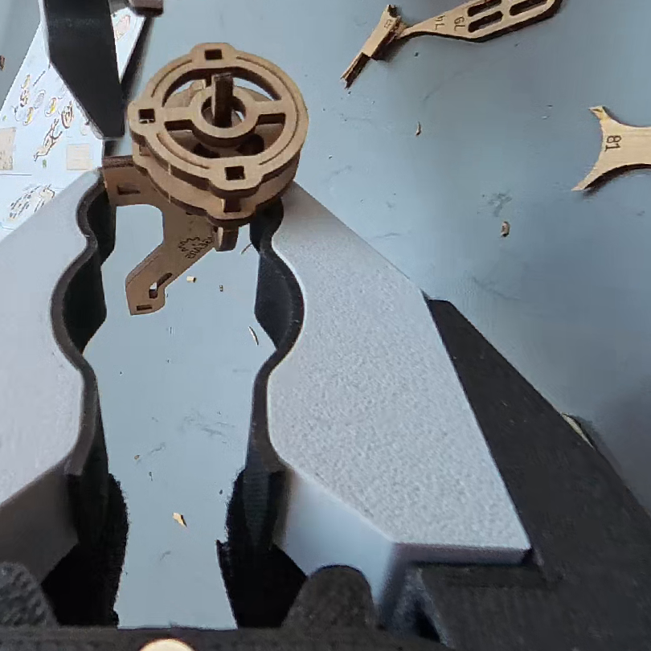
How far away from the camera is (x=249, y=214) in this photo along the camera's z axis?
0.11 m

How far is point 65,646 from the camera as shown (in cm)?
5.3

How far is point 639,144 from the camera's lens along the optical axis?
5.87 inches

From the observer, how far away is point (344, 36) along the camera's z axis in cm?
20.7

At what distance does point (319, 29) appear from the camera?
0.709ft
